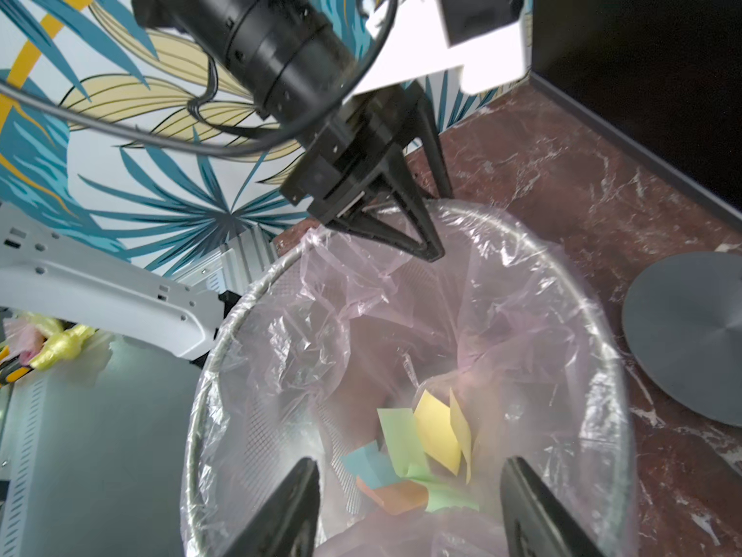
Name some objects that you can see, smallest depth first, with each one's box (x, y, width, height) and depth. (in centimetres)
1. orange sticky note: [356, 478, 73, 38]; 25.0 cm
2. yellow sticky note: [414, 391, 48, 84]; 32.5 cm
3. yellow sticky note: [449, 389, 23, 95]; 32.7 cm
4. yellow plastic object: [30, 324, 66, 46]; 61.6 cm

